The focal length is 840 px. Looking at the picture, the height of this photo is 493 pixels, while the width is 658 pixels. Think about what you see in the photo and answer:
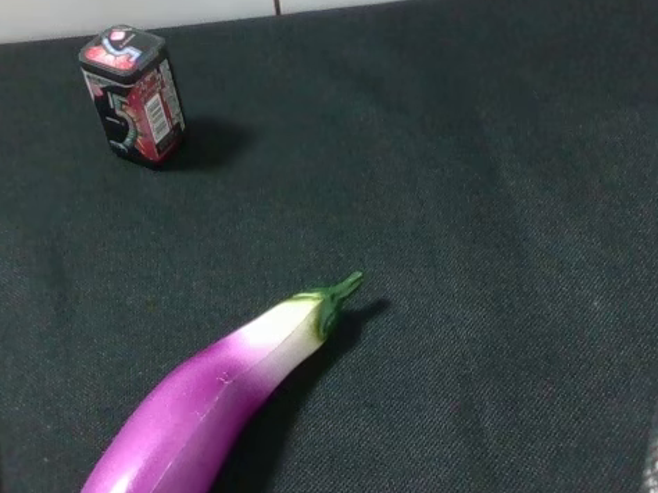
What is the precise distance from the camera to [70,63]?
0.63 m

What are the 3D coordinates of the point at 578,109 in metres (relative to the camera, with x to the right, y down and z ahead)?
(0.164, -0.091, 0.567)

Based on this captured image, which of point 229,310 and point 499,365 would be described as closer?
point 499,365

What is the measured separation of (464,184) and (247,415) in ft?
0.69

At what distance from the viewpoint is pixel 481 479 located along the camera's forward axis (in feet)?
1.32

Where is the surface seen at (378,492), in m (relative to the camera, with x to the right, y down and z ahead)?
(0.023, 0.115, 0.400)

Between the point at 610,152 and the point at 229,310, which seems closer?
the point at 229,310

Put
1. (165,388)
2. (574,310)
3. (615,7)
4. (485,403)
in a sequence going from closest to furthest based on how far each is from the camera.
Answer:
1. (165,388)
2. (485,403)
3. (574,310)
4. (615,7)

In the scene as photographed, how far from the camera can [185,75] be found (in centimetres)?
61.4

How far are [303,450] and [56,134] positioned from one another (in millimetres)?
299

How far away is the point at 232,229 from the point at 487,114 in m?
0.19

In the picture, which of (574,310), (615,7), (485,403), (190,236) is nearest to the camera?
(485,403)

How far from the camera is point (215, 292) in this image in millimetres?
482

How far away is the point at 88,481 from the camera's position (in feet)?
1.23

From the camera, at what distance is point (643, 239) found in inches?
19.36

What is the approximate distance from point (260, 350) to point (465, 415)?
0.351 ft

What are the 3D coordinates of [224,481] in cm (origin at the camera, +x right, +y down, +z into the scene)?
(-5.0, 11.3, 40.7)

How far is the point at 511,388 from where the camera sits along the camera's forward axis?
0.43 meters

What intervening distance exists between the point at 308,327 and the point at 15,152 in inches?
10.49

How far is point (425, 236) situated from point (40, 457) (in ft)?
0.80

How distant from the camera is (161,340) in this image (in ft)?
1.52

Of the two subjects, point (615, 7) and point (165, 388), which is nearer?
point (165, 388)

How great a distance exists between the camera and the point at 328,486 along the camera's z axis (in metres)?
0.40
